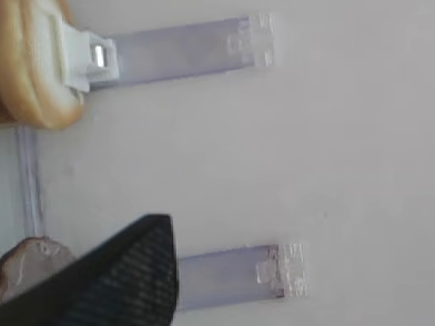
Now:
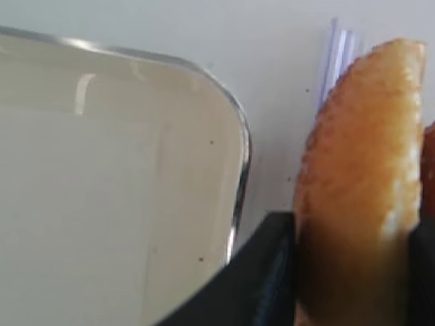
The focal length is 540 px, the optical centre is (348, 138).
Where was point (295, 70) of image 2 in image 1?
out of view
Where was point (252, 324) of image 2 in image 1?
on the gripper
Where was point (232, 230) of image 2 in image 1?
out of view
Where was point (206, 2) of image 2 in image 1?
out of view
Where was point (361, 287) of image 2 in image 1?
out of view
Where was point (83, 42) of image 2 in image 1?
out of view
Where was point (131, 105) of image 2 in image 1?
out of view
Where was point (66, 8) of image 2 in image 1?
out of view
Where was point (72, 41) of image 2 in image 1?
out of view
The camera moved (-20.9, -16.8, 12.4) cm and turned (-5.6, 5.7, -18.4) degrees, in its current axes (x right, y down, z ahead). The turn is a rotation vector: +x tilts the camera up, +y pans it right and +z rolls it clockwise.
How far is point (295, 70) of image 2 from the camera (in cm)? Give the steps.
Same point in image 1: out of view, so can't triangulate
Depth by eye ≈ 20.0 cm
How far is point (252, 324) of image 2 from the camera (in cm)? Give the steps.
Same point in image 1: it moves with the camera, so can't triangulate
Depth by eye ≈ 7.5 cm
